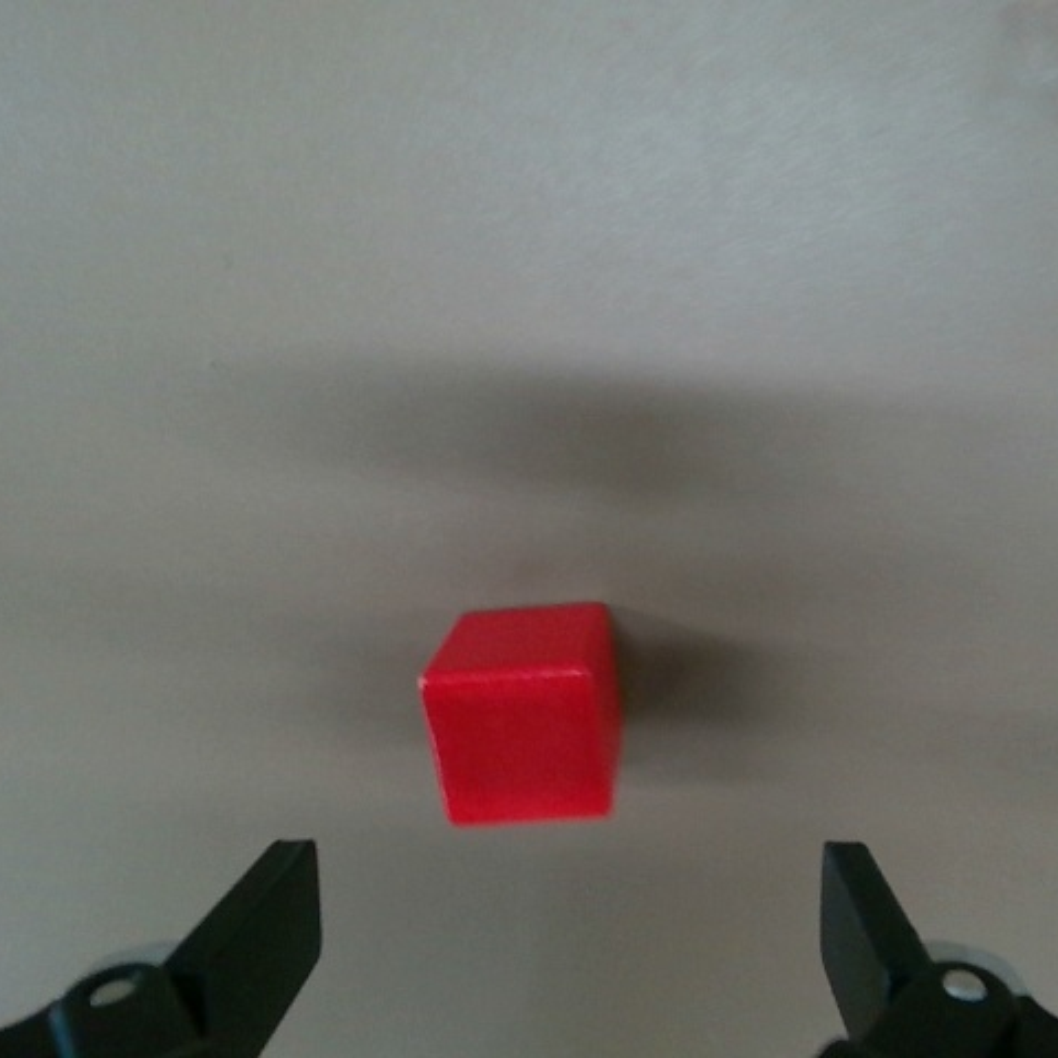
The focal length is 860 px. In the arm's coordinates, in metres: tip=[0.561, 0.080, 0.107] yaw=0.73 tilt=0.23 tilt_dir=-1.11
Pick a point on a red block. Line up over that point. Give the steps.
Red block: at (521, 713)
Spot straight below the gripper: (608, 666)
Gap right in the image ≈ -0.023 m
Gap up in the image ≈ -0.008 m
Image right, in the arm's axes = (cos(yaw), sin(yaw)) = (cos(0.73), sin(0.73)) = (0.745, 0.667)
Image up, in the arm's axes = (-sin(yaw), cos(yaw)) = (-0.667, 0.745)
Move = gap right · image right + gap up · image up = -0.023 · (0.745, 0.667) + (-0.008) · (-0.667, 0.745) = (-0.012, -0.021) m
New position = tip + move = (0.561, 0.080) + (-0.012, -0.021) = (0.549, 0.059) m
Distance to move = √((-0.012)² + (-0.021)²) = 0.024 m
Already lined up (within 0.02 m)? 0.024 ≥ 0.02, so no
